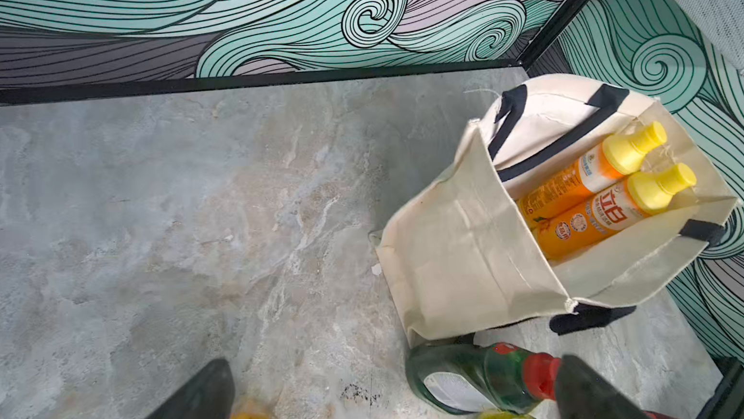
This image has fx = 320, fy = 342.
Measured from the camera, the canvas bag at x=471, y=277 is 289 millimeters away.
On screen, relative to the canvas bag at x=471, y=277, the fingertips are lower.
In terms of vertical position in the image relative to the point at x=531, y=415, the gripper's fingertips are further up.
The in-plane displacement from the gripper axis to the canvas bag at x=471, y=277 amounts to 70 millimeters to the right and 112 millimeters down.
